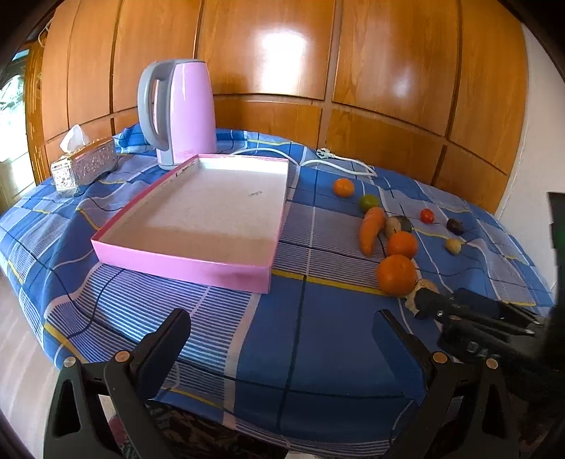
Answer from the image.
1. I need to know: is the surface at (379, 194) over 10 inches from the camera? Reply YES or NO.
YES
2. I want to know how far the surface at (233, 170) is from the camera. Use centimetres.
around 39.4 centimetres
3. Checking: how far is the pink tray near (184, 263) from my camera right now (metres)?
around 0.154 metres
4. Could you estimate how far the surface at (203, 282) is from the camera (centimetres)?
around 16.7 centimetres
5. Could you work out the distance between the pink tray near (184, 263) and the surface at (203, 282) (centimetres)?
around 2.3 centimetres
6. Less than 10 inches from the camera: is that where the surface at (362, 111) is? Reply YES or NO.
NO
